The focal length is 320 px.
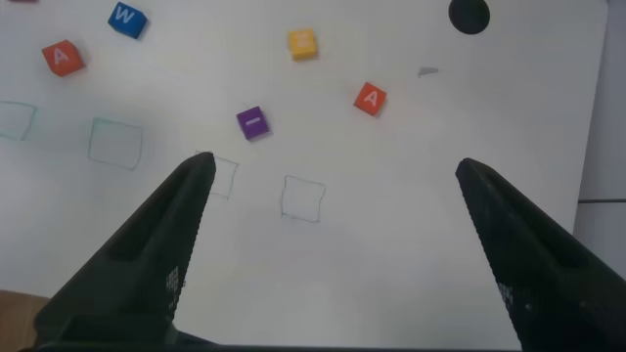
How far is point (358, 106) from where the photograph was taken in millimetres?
395

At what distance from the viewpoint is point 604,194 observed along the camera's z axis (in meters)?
0.411

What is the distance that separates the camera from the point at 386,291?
39.1 centimetres

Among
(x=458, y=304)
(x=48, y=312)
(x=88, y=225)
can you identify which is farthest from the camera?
(x=458, y=304)

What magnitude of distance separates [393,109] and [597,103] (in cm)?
29.6

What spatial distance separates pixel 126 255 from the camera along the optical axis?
0.077 m

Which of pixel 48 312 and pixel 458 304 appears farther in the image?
pixel 458 304

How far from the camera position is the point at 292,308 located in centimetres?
37.8

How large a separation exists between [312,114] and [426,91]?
155 mm

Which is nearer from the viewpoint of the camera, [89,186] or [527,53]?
[89,186]

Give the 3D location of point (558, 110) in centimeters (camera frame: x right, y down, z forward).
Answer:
(34.0, -9.5, 43.0)

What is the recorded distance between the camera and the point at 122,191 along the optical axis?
0.367 m

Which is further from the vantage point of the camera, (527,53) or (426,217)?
(527,53)

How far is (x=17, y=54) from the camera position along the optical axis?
14.39 inches

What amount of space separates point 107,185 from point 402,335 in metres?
0.397

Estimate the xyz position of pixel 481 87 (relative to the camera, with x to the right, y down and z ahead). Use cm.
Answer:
(22.9, -12.3, 42.2)

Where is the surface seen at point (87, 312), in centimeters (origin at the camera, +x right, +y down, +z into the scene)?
(-4.5, 2.7, 6.3)

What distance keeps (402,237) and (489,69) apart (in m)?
0.255

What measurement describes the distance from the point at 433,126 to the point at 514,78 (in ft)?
0.450

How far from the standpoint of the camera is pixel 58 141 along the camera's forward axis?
14.32 inches

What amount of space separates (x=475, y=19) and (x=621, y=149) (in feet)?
0.820

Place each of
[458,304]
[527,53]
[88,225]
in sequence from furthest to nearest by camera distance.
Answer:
[527,53]
[458,304]
[88,225]

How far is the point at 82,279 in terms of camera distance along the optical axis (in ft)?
0.231
